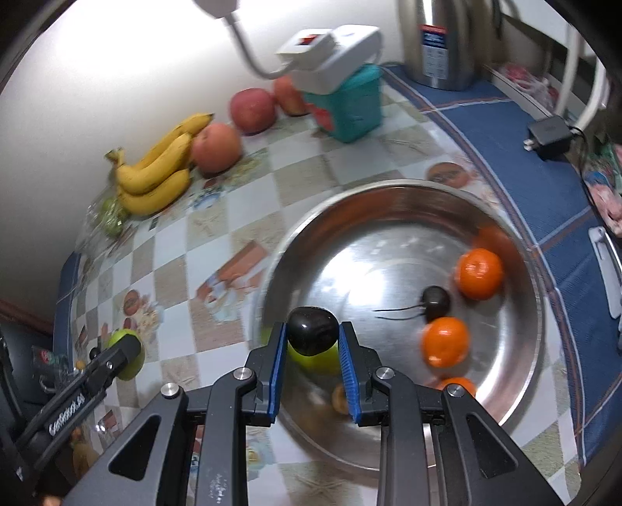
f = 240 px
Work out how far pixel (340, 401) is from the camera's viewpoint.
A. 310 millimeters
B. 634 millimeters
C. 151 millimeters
C
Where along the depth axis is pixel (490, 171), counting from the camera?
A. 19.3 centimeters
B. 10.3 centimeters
A
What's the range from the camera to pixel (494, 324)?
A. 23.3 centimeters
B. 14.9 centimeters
B
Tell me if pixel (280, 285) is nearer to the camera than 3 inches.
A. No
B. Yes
A
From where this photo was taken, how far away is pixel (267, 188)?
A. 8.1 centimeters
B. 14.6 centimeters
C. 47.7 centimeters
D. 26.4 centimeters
D
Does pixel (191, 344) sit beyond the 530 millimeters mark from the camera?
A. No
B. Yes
A
